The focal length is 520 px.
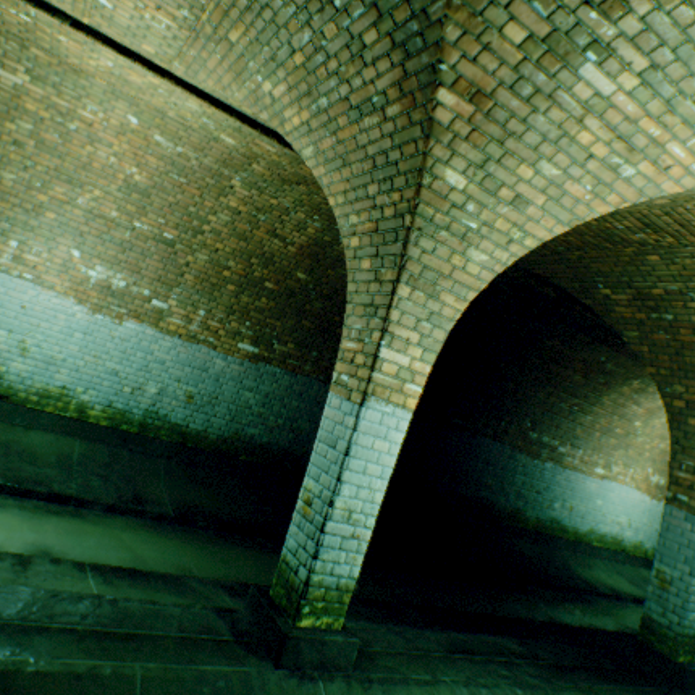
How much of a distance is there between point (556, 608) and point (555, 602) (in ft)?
1.38

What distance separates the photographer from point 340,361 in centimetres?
415

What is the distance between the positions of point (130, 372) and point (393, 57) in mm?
6128

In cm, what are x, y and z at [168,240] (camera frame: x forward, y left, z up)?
(741, 270, 163)

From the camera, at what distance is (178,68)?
4805 millimetres

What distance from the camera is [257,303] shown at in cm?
844

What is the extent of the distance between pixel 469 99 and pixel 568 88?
585 mm

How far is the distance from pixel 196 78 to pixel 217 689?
198 inches

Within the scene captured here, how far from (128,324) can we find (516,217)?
584 cm

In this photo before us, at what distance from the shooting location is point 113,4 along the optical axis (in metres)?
4.06

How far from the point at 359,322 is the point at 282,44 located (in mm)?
2206

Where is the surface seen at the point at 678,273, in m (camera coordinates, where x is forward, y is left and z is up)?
(6.05, -3.57, 0.84)

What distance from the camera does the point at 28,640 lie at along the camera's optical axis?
9.26ft

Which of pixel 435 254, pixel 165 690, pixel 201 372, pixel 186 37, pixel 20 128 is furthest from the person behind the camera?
pixel 201 372

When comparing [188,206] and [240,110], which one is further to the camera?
[188,206]

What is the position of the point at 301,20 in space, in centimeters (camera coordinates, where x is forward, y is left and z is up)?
(343, 33, 230)

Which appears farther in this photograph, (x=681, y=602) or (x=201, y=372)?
(x=201, y=372)

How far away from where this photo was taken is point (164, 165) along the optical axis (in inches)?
261

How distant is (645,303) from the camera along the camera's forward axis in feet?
21.8

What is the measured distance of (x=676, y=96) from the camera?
3248 millimetres

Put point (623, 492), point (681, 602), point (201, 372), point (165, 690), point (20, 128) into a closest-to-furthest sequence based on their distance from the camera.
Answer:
point (165, 690) < point (20, 128) < point (681, 602) < point (201, 372) < point (623, 492)

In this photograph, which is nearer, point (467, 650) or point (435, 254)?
point (435, 254)

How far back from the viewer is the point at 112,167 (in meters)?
6.54
